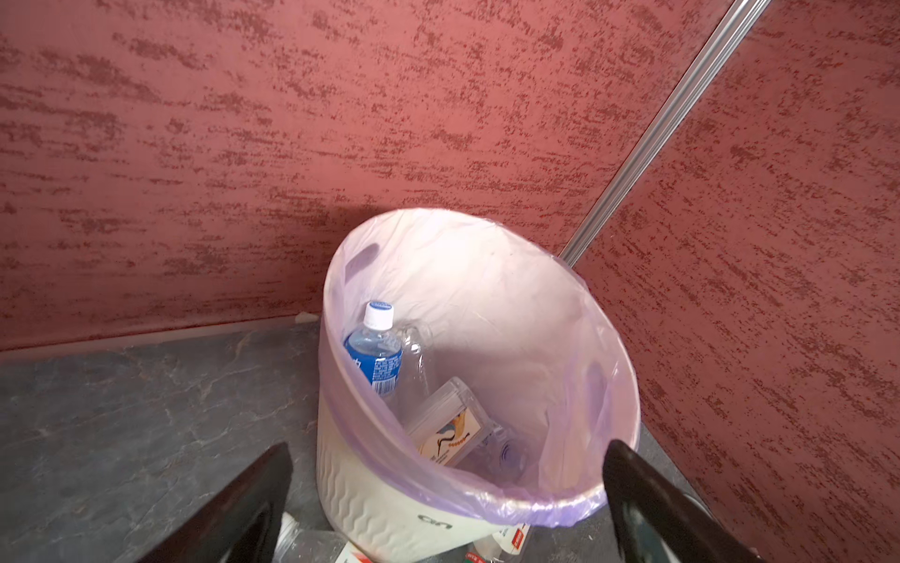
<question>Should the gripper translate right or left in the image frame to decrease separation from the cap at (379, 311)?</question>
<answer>left</answer>
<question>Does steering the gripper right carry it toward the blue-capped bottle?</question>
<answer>no</answer>
